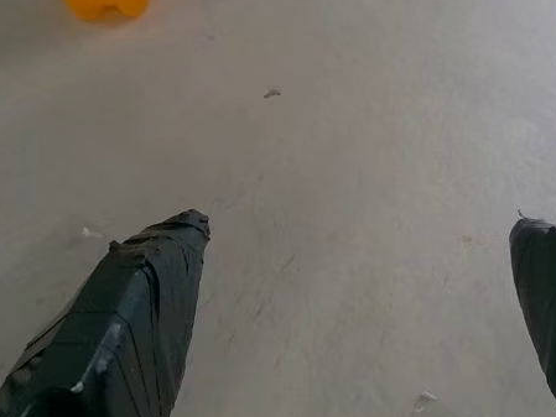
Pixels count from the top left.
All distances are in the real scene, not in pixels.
Can you estimate how far the point at (285,368) is from the point at (427,110)? Use a full sentence. Answer: Measured point to point, the point at (427,110) and the point at (285,368) are 0.144 m apart.
Can you estimate how far the point at (43,348) is from the point at (287,314)? Use a full sentence. Answer: Measured point to point, the point at (287,314) and the point at (43,348) are 0.125 m apart.
Can you estimate how far the point at (451,89) is from the point at (373,266)? Use a full sentence. Answer: Measured point to point, the point at (373,266) and the point at (451,89) are 0.115 m apart.
Estimate how far from the lens the point at (427,110) is. Use a full sentence. Answer: Measured from the camera, the point at (427,110) is 0.239 m away.
When you look at this picture and think about how far things are from the camera, which would you say is nearer, the point at (451,89) or the point at (287,314)? Use a full sentence. Answer: Of the point at (451,89) and the point at (287,314), the lower depth value goes to the point at (287,314).
Depth of the point at (285,368) from the viewer? Tell me briefly. Answer: The point at (285,368) is at a depth of 0.171 m.
